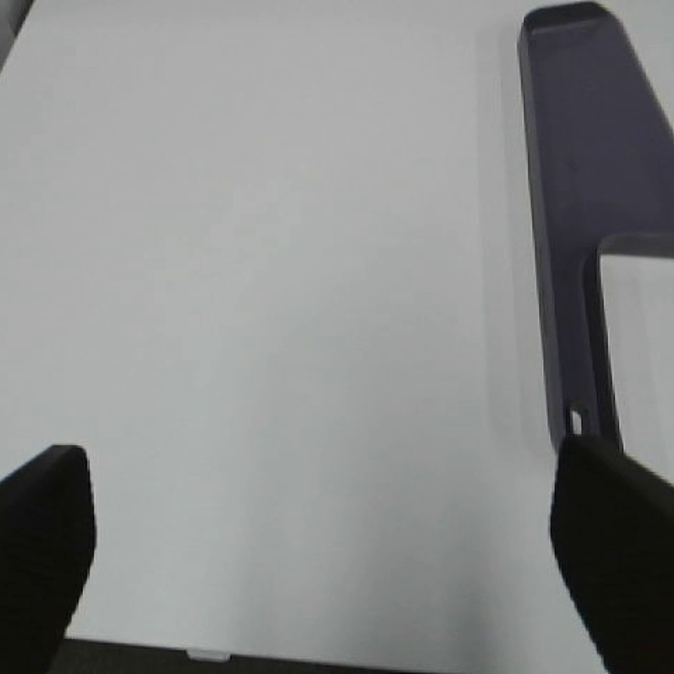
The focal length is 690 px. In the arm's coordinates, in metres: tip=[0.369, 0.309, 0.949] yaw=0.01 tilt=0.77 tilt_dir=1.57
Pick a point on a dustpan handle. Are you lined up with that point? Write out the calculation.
Dustpan handle: at (582, 379)
Spot straight below the gripper: (302, 560)
Error right in the image ≈ 0.136 m
Error up in the image ≈ 0.085 m
Image right, in the arm's axes = (cos(yaw), sin(yaw)) = (cos(0.01), sin(0.01)) = (1.000, 0.010)
Image up, in the arm's axes = (-sin(yaw), cos(yaw)) = (-0.010, 1.000)
Move = error right * image right + error up * image up = 0.136 * (1.000, 0.010) + 0.085 * (-0.010, 1.000) = (0.135, 0.086) m
New position = tip + move = (0.369, 0.309) + (0.135, 0.086) = (0.504, 0.395) m
Length of the move = sqrt(0.135^2 + 0.086^2) = 0.160 m
Lined up (within 0.02 m)? 0.160 >= 0.02, so no
